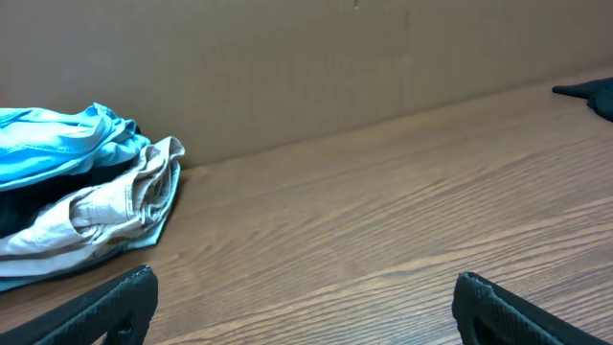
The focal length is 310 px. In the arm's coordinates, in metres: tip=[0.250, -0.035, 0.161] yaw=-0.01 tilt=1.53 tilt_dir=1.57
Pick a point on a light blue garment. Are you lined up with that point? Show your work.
Light blue garment: at (56, 144)
Spot straight below the gripper: below the picture
Error right in the picture ≈ -0.270 m
Error up in the picture ≈ 0.230 m
Picture right, in the arm's axes = (cos(yaw), sin(yaw)) = (cos(-0.01), sin(-0.01)) = (1.000, -0.010)
Picture up, in the arm's axes = (-sin(yaw), cos(yaw)) = (0.010, 1.000)
Move = error right × picture right + error up × picture up = -0.270 × (1.000, -0.010) + 0.230 × (0.010, 1.000) = (-0.268, 0.233) m
Goal = tip + move = (0.250, -0.035) + (-0.268, 0.233) = (-0.018, 0.198) m
Length of the move = √((-0.268)² + 0.233²) = 0.355 m
Lined up (within 0.02 m)? 0.355 ≥ 0.02, so no
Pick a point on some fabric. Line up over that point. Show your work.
Fabric: at (107, 217)
Spot straight below the gripper: below the picture
Error right in the picture ≈ -0.239 m
Error up in the picture ≈ 0.209 m
Picture right, in the arm's axes = (cos(yaw), sin(yaw)) = (cos(-0.01), sin(-0.01)) = (1.000, -0.010)
Picture up, in the arm's axes = (-sin(yaw), cos(yaw)) = (0.010, 1.000)
Move = error right × picture right + error up × picture up = -0.239 × (1.000, -0.010) + 0.209 × (0.010, 1.000) = (-0.237, 0.211) m
Goal = tip + move = (0.250, -0.035) + (-0.237, 0.211) = (0.013, 0.176) m
Length of the move = √((-0.237)² + 0.211²) = 0.317 m
Lined up to begin with (within 0.02 m)? 0.317 ≥ 0.02, so no
